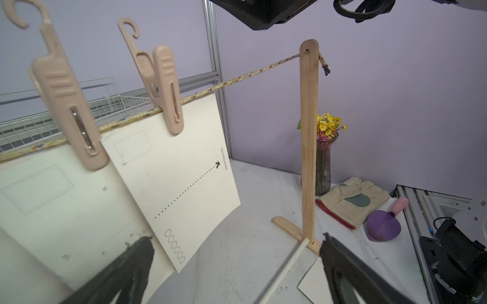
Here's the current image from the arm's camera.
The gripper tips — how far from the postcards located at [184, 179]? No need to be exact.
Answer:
My estimate: 8cm.
